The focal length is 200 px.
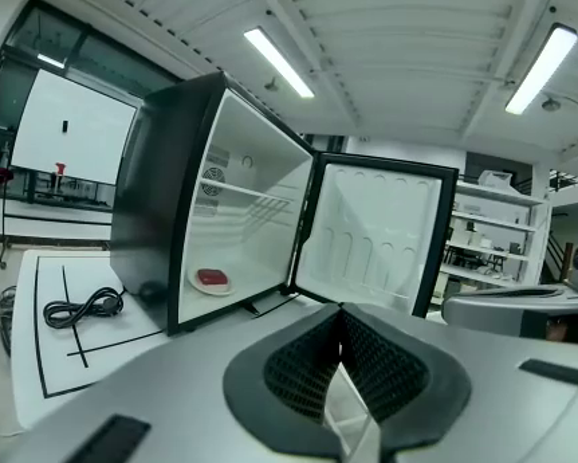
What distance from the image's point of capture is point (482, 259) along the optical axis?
231.5cm

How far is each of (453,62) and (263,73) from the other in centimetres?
268.1

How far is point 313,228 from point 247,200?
27.1cm

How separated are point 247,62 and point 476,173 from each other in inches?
173.26

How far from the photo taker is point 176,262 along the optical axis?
337mm

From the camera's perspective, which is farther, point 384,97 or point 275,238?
point 384,97

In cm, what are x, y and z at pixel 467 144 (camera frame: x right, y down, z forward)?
(308.0, -148.6, 244.8)

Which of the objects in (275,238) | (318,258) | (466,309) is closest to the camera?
(466,309)

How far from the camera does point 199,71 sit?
266.8cm

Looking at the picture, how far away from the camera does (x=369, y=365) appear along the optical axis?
0.265 feet

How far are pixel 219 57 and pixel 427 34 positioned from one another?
2859mm

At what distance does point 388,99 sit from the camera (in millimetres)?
2362

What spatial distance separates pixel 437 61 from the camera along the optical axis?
1.277 meters

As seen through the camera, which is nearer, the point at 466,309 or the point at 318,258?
the point at 466,309

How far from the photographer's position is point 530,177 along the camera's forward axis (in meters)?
1.997

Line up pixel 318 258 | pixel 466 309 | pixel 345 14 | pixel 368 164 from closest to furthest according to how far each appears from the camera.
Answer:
pixel 466 309, pixel 368 164, pixel 318 258, pixel 345 14

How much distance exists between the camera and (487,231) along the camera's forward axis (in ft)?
7.710

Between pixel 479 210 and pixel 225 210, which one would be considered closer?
pixel 225 210

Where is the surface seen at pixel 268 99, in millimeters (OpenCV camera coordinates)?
(-499, -2516, 3513)

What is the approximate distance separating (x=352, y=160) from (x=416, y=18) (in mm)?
1847

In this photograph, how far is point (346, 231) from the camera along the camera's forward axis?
57.0cm

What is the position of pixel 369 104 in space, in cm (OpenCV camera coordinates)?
(120.8, -203.5, 264.6)

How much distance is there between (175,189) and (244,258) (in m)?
0.460
